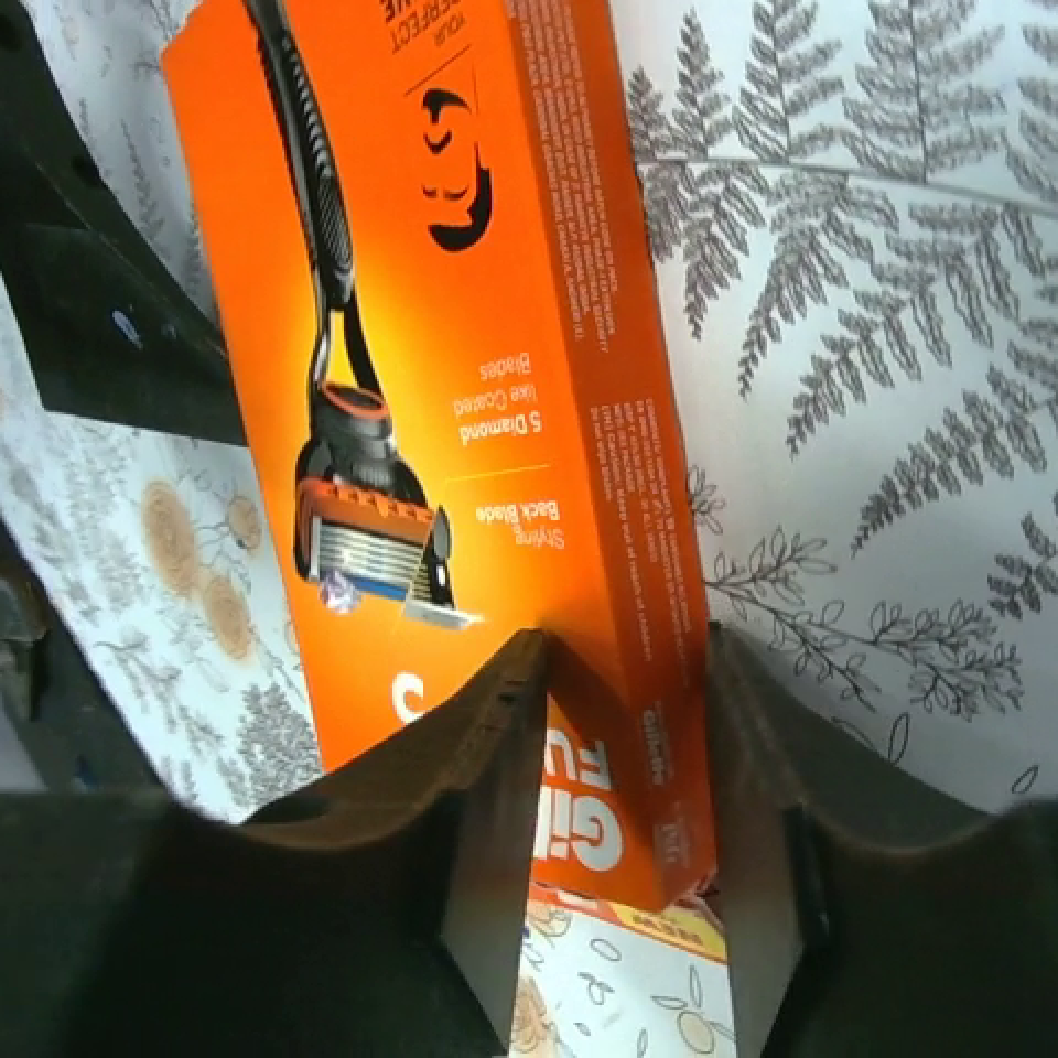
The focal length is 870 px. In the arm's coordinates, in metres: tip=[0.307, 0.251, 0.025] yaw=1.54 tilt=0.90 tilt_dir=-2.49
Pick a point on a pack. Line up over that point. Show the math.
Pack: pixel (459, 331)
Where the gripper would land: (627, 649)
Gap right in the image ≈ -0.027 m
Gap up in the image ≈ 0.053 m
Image right, in the arm's axes = (cos(yaw), sin(yaw)) = (cos(1.54), sin(1.54)) = (0.031, 1.000)
Image up, in the arm's axes = (-sin(yaw), cos(yaw)) = (-1.000, 0.031)
Move = gap right × image right + gap up × image up = -0.027 × (0.031, 1.000) + 0.053 × (-1.000, 0.031) = (-0.054, -0.025) m
Target = tip + move = (0.307, 0.251) + (-0.054, -0.025) = (0.253, 0.226) m
Distance to move = √((-0.054)² + (-0.025)²) = 0.060 m
Lined up to begin with (within 0.02 m)? 0.060 ≥ 0.02, so no
